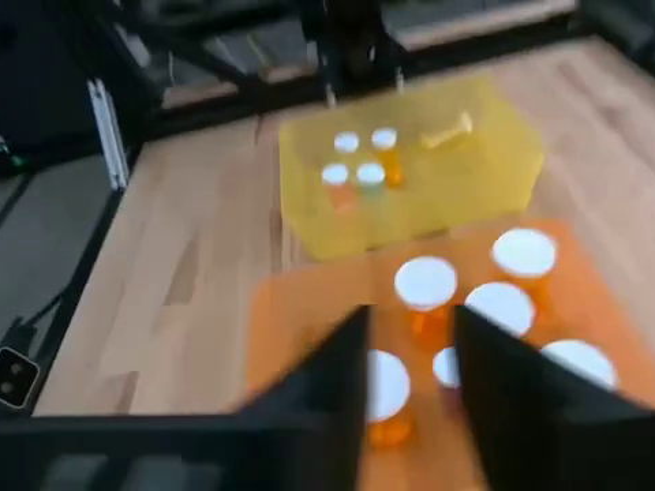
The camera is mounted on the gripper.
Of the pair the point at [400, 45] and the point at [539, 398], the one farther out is the point at [400, 45].
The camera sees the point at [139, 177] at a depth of 64.8 cm.
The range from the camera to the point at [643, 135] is 45.5 cm.
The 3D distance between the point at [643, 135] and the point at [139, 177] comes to 64.2 cm.
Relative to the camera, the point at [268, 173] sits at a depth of 58.1 cm.
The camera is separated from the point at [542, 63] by 60.4 cm.
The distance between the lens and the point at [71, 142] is 74.8 cm.
